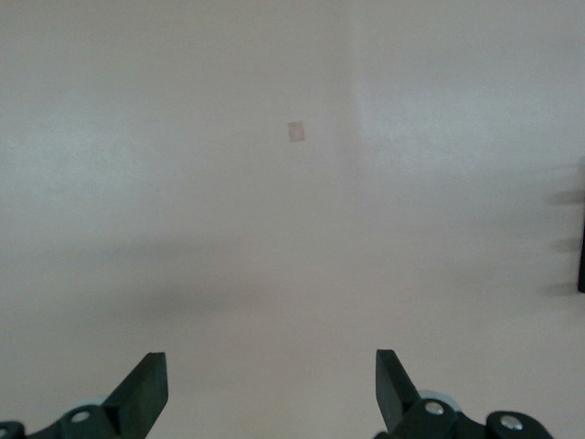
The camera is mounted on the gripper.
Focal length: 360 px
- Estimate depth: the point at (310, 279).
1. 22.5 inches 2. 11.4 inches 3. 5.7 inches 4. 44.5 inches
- 1
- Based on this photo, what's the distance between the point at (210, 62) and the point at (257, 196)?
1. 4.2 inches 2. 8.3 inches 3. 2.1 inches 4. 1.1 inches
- 2
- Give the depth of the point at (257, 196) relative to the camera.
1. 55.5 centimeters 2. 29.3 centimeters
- 1
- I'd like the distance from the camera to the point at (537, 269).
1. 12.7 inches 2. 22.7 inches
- 2
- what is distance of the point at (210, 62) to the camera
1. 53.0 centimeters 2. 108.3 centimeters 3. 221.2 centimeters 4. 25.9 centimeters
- 1
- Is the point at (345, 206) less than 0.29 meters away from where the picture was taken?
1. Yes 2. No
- 2
